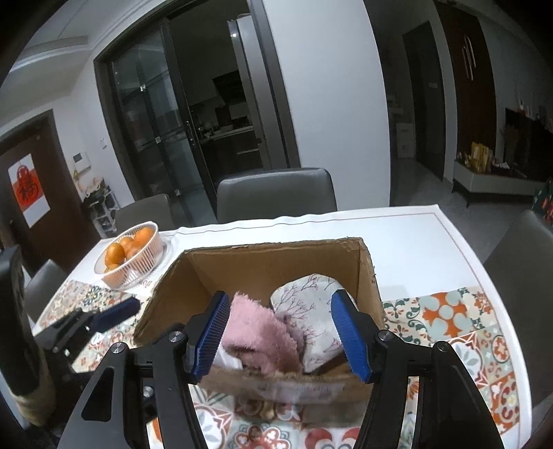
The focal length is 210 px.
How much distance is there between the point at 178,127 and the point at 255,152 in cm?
191.1

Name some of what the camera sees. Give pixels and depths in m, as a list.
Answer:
- pink towel [259,332]: 0.162 m
- white branch-print cloth [311,304]: 0.205 m
- table [415,238]: 0.405 m
- cardboard box [277,266]: 0.255 m

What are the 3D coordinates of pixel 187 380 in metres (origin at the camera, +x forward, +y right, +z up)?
(0.061, -0.035, -0.053)

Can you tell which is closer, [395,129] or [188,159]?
[188,159]

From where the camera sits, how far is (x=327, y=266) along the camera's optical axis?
242mm

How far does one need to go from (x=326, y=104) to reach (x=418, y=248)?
103.3 centimetres

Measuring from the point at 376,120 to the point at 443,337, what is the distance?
122.3 centimetres

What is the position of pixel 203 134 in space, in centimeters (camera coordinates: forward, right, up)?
(322.3, -131.7, 180.4)

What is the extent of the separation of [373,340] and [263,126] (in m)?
1.550

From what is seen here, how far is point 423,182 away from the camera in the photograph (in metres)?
2.132

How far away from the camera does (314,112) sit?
108.1 cm

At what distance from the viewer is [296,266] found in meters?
0.250

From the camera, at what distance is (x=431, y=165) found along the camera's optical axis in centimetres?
230.5

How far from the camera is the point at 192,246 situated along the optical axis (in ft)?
1.878

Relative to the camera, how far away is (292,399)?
0.174m

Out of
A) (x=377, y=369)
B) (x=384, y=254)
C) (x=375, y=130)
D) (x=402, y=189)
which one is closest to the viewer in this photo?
(x=377, y=369)

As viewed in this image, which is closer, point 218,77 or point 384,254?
point 384,254

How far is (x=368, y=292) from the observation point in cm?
18.2
